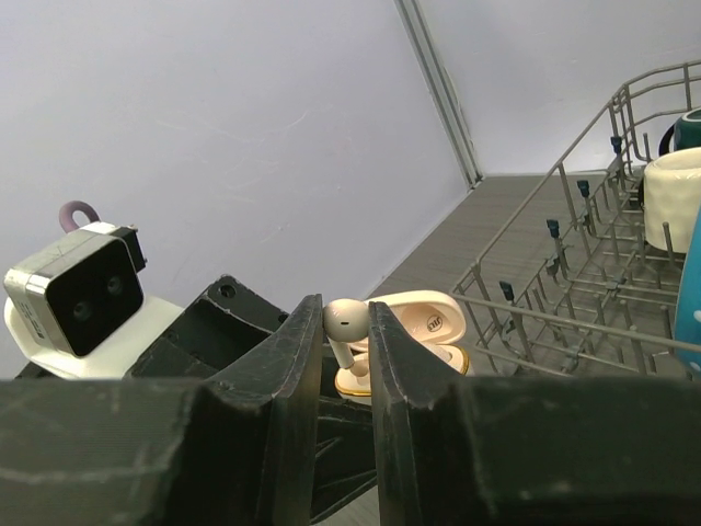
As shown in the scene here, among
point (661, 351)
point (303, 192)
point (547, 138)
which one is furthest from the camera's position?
point (547, 138)

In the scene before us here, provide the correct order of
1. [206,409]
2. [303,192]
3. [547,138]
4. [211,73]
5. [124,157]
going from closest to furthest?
[206,409]
[124,157]
[211,73]
[303,192]
[547,138]

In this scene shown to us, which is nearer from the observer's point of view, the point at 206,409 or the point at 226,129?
the point at 206,409

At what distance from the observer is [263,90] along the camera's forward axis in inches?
25.53

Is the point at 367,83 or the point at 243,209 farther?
the point at 367,83

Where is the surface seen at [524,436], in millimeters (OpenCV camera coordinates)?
(12, 13, 31)

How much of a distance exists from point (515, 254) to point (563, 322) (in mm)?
354

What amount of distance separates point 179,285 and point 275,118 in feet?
0.96

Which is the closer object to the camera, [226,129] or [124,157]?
[124,157]

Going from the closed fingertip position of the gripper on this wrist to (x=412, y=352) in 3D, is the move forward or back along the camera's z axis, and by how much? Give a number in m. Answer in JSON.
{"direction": "back", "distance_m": 0.052}

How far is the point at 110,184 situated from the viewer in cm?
55.0

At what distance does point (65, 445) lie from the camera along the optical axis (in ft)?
0.10

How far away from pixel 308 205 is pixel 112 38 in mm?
349

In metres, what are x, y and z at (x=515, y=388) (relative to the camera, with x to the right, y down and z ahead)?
(0.013, 0.010, 0.033)

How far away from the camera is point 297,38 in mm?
668

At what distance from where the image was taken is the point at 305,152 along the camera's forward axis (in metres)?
0.70

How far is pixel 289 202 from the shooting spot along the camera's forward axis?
70.2 centimetres

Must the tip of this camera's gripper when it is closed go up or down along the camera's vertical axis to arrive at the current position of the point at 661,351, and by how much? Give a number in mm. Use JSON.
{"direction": "down", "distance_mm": 69}

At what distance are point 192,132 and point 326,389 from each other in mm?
527

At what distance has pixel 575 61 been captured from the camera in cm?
64.7

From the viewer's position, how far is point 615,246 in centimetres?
53.2

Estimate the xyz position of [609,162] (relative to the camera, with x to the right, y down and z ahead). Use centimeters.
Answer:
(43.0, -16.6, 71.0)

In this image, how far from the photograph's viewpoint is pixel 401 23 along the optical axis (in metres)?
0.78

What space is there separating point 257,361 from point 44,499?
63 millimetres

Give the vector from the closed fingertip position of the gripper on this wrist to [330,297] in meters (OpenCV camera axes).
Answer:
(-0.037, 0.046, 0.628)

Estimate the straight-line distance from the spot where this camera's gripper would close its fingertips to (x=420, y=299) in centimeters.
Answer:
3.2

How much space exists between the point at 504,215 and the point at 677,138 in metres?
0.27
